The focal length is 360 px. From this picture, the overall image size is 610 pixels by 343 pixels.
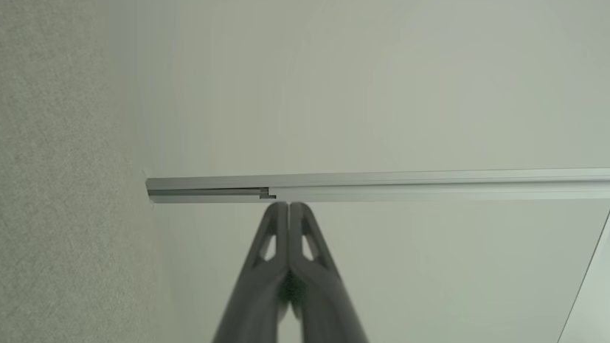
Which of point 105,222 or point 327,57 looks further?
point 327,57

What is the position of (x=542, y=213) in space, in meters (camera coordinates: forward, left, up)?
(0.734, -0.482, -0.085)

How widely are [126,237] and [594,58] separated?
76.5cm

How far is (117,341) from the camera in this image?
304 millimetres

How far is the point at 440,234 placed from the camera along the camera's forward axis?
0.744 meters

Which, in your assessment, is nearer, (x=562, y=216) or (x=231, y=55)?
(x=231, y=55)

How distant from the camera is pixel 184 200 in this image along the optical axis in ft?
2.429

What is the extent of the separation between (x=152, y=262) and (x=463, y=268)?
648mm

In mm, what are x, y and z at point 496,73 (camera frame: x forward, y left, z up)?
(629, -327, 167)

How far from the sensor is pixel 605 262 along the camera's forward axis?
78.2 centimetres

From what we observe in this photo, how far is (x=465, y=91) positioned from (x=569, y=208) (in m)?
0.347

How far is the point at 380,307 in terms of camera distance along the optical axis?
31.60 inches

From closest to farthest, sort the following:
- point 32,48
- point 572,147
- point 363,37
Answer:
point 32,48 → point 363,37 → point 572,147

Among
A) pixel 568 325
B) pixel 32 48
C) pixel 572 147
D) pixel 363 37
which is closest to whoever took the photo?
pixel 32 48

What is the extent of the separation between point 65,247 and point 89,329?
7.0cm

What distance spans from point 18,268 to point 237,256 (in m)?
0.617

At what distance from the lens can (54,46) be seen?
0.250 meters

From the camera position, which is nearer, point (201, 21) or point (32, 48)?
point (32, 48)

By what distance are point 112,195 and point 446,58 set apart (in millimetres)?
550

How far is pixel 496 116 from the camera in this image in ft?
2.150

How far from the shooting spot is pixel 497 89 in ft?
2.093

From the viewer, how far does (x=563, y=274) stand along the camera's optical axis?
795mm

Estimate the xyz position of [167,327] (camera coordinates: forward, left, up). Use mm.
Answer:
(423, 164, -187)
